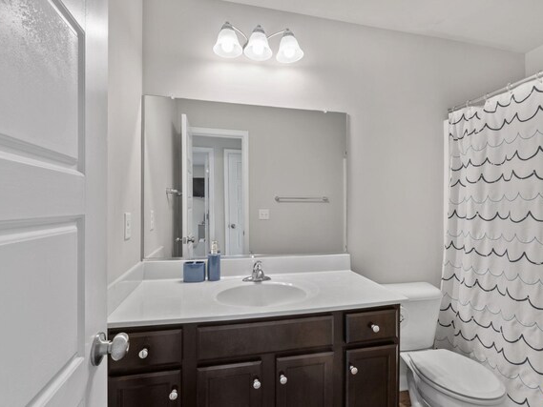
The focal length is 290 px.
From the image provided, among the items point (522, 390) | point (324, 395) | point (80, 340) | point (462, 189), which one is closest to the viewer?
point (80, 340)

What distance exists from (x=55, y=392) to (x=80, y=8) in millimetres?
720

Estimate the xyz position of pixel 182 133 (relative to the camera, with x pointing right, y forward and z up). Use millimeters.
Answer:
(-488, 1634, 384)

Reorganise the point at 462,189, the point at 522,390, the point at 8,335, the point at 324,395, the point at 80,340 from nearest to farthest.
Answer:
the point at 8,335 → the point at 80,340 → the point at 324,395 → the point at 522,390 → the point at 462,189

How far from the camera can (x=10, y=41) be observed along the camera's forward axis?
40cm

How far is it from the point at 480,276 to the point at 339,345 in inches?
42.8

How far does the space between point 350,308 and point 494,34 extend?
2.09 metres

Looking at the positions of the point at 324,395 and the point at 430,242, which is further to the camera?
the point at 430,242

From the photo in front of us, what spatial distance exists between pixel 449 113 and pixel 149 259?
2.11 metres

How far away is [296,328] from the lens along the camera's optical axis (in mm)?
1151

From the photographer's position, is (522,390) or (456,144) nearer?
(522,390)

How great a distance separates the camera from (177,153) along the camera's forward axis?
1623 millimetres

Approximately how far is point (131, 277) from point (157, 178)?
53 centimetres

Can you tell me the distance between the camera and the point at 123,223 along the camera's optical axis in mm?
1258

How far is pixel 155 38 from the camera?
159 cm

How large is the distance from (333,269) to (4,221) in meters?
1.61

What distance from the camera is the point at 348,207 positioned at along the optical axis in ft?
6.05

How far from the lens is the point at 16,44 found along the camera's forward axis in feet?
1.34

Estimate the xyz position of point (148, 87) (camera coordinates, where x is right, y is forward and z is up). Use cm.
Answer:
(-66, 159, 62)

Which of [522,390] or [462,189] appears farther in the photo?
[462,189]

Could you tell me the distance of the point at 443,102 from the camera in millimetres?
2008

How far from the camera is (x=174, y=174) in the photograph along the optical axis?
1623mm

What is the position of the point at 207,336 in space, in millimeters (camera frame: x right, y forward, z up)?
(-231, 1074, -486)
